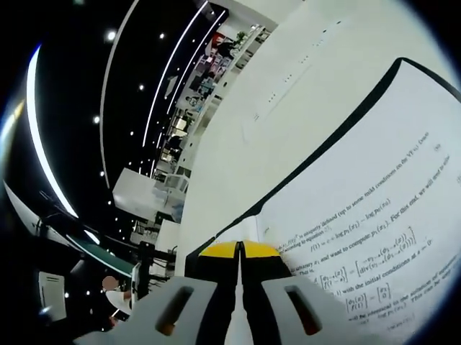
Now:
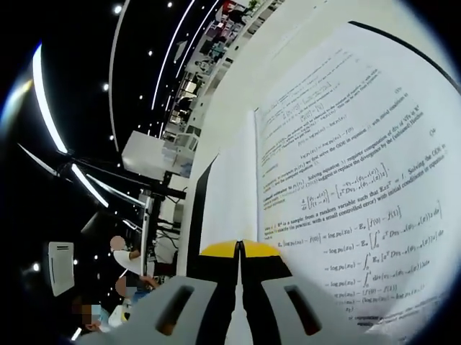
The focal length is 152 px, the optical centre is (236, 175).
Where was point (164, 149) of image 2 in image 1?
[155, 189]
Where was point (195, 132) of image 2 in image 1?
[185, 174]
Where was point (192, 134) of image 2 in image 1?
[183, 176]
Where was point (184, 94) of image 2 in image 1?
[175, 131]
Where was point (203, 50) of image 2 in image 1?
[193, 86]
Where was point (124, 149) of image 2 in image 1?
[115, 187]
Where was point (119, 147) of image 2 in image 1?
[110, 184]
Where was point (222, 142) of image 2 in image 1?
[211, 226]
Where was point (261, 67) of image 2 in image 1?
[258, 121]
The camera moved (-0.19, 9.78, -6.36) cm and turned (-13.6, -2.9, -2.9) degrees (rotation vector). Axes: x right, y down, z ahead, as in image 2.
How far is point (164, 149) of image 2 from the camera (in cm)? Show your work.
Same point in image 1: (155, 189)
Lens distortion: too large to triangulate
Estimated depth ≈ 348.3 cm
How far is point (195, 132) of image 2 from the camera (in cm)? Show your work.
Same point in image 1: (185, 174)
Lens distortion: small
Without the rotation = (185, 174) rotated by (13.6, 2.9, 2.9) degrees = (193, 135)
Parallax in y = 135 − 132 = 3 px, too small to triangulate
Estimated depth ≈ 294.7 cm
